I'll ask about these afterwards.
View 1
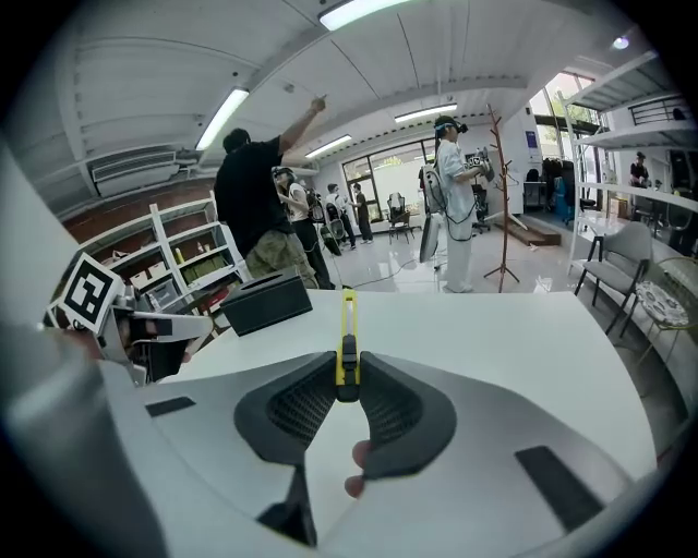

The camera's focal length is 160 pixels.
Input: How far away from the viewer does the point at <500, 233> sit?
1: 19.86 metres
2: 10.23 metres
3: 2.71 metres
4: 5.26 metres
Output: 3
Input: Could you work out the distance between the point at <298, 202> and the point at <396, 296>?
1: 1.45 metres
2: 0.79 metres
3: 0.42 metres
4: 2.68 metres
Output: 1
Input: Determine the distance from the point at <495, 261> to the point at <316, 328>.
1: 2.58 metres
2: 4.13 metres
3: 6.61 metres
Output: 1
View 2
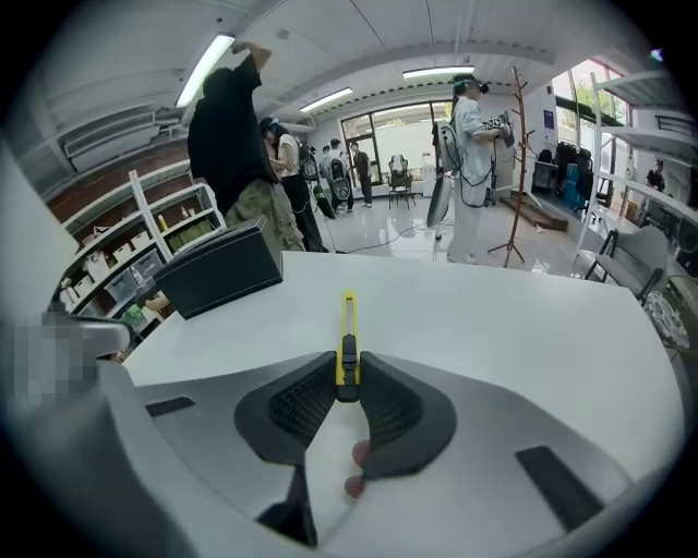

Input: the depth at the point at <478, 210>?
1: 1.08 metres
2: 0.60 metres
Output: 1
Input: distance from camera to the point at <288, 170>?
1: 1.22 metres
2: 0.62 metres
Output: 1
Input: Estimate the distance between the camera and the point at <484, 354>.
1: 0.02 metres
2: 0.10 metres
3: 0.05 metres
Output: 2
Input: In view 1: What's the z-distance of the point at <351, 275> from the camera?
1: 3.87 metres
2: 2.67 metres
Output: 2
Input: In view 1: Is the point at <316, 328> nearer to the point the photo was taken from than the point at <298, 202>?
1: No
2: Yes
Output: 2
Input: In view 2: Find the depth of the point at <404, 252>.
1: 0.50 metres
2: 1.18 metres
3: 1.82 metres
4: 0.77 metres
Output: 3
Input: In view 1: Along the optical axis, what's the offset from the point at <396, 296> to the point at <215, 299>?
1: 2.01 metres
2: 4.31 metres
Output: 1
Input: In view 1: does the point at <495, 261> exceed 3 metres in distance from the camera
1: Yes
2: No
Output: 2
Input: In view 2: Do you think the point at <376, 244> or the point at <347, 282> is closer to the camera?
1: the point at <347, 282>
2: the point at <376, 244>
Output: 1
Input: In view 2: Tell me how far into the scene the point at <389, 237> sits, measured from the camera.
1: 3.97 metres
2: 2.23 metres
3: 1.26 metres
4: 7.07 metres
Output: 2
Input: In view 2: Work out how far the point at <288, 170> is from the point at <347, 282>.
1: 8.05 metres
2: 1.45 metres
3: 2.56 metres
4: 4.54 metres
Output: 2
